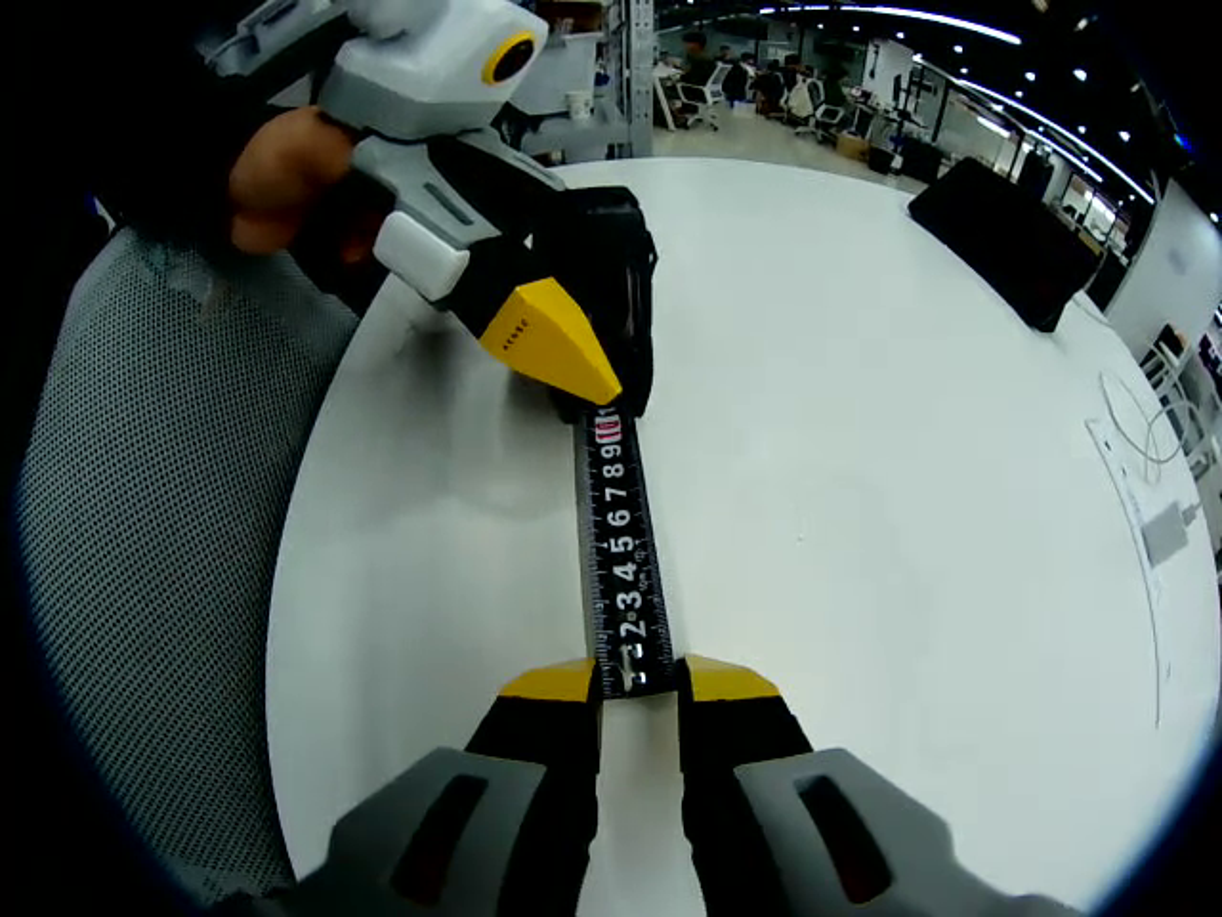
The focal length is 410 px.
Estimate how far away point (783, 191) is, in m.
0.335
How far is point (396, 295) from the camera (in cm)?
25.0
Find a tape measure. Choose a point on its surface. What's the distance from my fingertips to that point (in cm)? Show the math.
Where the fingertips would meet: at (640, 655), depth: about 12.5 cm
Tape measure: at (631, 631), depth: about 11.7 cm
Forward = object depth - fingertip depth = 11.7 - 12.5 = -0.8 cm
Right of the fingertips: about -0.3 cm
Down from the fingertips: about -1.2 cm
Straight-line distance = sqrt(forward^2 + right^2 + down^2) = sqrt((-0.8)^2 + (-0.3)^2 + (-1.2)^2) = 1.5 cm
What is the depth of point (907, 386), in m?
0.188
